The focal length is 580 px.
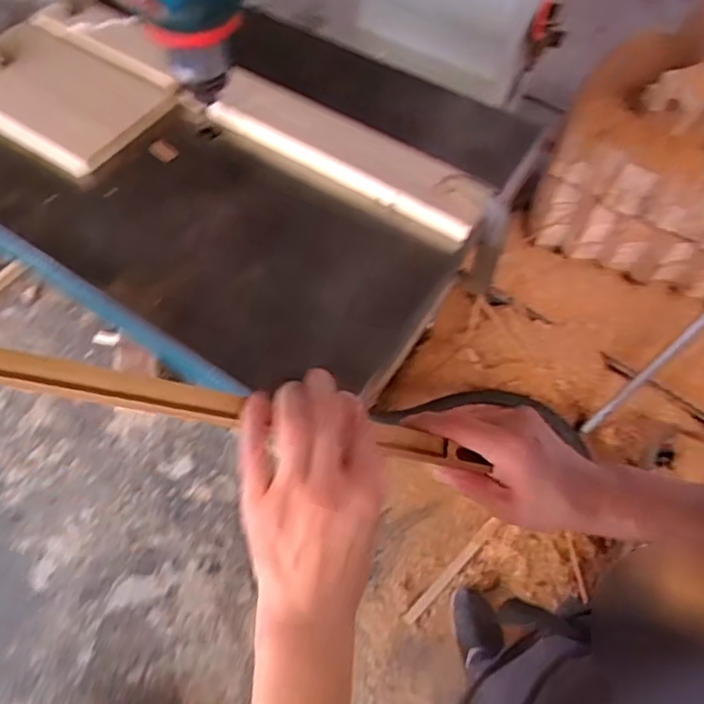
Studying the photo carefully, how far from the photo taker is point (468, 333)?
66.42 inches

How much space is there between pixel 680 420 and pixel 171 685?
4.538ft

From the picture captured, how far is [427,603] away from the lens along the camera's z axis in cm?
140.1

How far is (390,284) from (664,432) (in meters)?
1.149

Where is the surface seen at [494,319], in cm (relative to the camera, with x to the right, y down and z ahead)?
(40.7, -9.7, 168.6)

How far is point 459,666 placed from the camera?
1320 mm

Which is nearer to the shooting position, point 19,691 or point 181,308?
point 181,308

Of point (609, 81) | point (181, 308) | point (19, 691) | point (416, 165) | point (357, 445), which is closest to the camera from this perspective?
point (357, 445)

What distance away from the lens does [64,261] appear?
0.704 metres

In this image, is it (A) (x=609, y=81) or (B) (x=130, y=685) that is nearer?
(B) (x=130, y=685)

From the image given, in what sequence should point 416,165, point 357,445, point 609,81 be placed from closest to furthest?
point 357,445 → point 416,165 → point 609,81

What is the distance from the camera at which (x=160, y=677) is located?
130.2 cm

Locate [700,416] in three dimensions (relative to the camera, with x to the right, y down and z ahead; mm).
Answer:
(883, 158, 1534)

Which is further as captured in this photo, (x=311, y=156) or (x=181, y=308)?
(x=311, y=156)

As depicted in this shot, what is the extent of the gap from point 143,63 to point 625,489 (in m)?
0.865

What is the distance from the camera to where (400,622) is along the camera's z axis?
4.510ft

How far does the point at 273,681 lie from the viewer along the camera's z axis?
1.110 feet

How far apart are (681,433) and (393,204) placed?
114.4cm

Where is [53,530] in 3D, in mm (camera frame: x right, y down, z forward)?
(-737, 434, 1415)

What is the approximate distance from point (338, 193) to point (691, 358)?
3.641 feet

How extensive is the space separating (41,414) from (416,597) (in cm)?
109.1

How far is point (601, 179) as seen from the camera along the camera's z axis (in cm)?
137.9

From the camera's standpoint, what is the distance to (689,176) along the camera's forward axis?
1261 millimetres
